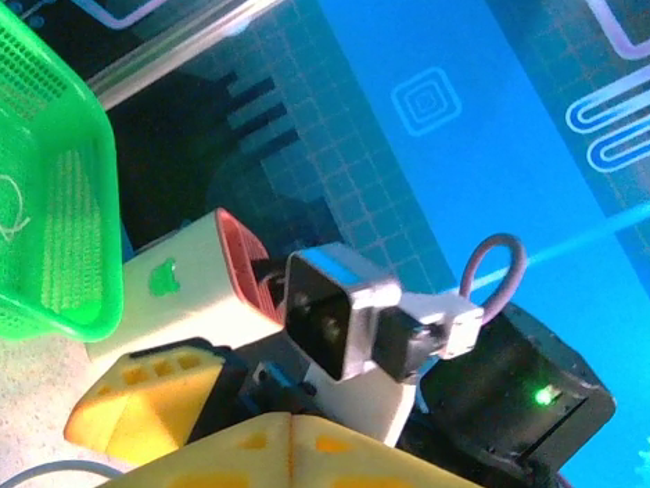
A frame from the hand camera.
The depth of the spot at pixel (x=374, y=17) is 74.5 centimetres.
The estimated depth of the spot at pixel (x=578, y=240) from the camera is 67.6 centimetres.
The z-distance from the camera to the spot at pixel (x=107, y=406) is 19.7 centimetres.
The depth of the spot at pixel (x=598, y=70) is 67.7 centimetres.
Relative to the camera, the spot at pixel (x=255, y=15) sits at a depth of 78.4 centimetres.
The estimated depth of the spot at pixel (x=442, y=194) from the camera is 71.6 centimetres.
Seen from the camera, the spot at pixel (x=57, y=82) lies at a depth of 64.3 centimetres.
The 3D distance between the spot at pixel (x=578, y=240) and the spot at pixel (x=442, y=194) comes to 17.0 centimetres.
